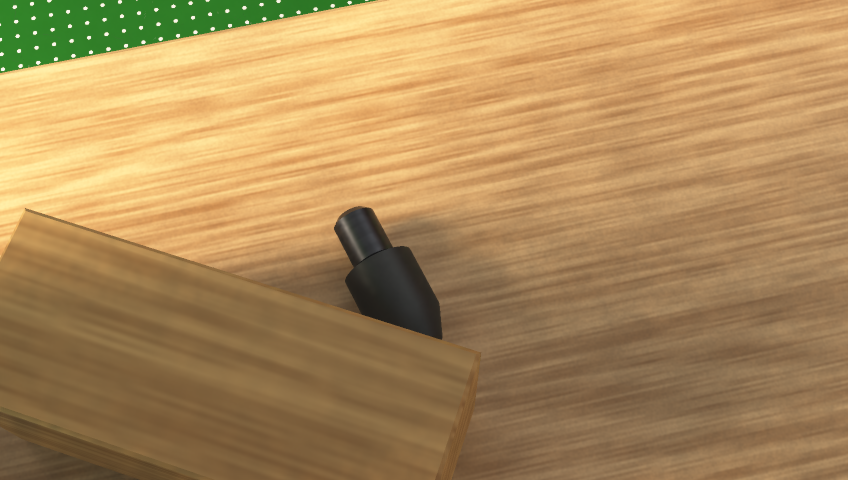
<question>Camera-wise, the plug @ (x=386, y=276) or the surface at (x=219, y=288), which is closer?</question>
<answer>surface at (x=219, y=288)</answer>
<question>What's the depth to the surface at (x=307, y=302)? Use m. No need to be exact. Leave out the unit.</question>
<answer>0.21</answer>
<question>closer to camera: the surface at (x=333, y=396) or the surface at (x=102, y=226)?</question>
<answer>surface at (x=333, y=396)</answer>
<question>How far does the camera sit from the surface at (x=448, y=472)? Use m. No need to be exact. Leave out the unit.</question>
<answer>0.22</answer>
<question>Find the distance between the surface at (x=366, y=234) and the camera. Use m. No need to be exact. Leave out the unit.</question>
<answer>0.25</answer>
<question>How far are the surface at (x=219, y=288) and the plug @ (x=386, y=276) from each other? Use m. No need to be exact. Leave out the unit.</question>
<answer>0.04</answer>
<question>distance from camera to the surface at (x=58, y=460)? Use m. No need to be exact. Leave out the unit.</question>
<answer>0.24</answer>
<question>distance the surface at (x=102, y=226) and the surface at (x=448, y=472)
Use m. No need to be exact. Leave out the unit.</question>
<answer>0.10</answer>
